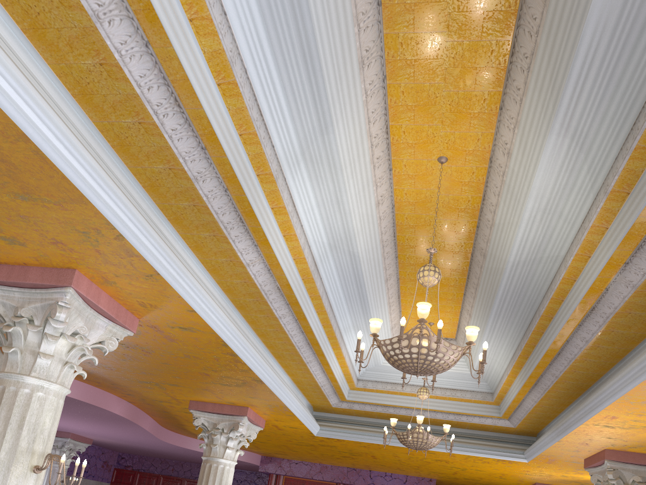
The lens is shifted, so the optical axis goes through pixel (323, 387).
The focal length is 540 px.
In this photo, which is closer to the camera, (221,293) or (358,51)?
(358,51)

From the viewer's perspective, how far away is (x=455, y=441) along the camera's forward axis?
401 inches

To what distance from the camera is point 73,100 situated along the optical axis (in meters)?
3.28

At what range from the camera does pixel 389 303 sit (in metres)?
7.75

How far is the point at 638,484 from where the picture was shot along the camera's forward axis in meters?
7.74

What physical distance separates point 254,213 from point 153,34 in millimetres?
1633

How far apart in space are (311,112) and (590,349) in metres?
3.83

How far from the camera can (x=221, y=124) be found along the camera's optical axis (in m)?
3.57

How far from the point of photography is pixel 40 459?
4.55m

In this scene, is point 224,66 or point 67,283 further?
point 67,283

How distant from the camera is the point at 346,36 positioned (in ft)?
11.7

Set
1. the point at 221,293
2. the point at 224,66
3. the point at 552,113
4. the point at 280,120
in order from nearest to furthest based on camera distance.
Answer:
1. the point at 224,66
2. the point at 552,113
3. the point at 280,120
4. the point at 221,293

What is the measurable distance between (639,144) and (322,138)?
2196 millimetres

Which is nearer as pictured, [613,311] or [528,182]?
[528,182]

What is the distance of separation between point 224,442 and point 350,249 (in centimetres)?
451

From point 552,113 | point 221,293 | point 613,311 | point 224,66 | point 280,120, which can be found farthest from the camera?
point 221,293

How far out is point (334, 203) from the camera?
16.6ft

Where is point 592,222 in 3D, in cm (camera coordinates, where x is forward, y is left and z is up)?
(418, -208, 128)

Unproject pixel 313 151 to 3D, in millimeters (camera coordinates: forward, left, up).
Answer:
(4366, 79, 1910)

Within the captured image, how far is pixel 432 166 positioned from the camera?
507 centimetres

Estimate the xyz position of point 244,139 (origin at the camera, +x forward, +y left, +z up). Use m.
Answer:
(3.83, 0.56, 1.76)

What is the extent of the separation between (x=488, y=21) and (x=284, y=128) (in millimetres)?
1550

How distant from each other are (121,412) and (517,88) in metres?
8.41
